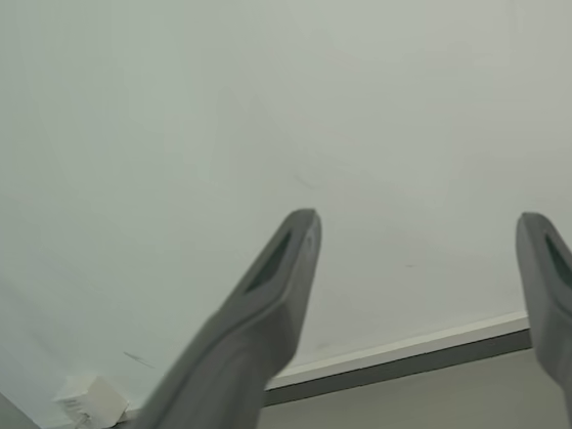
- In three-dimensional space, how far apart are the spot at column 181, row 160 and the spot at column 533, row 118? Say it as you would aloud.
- Forty-five centimetres.
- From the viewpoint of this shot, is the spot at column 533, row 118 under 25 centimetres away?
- Nope.
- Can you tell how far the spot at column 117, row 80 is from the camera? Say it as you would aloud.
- Sixty-seven centimetres.
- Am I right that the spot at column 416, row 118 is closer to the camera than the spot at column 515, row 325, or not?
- Yep.
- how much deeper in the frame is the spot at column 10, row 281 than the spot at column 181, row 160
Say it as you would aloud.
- Twenty-six centimetres.
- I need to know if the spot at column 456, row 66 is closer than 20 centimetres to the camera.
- Nope.
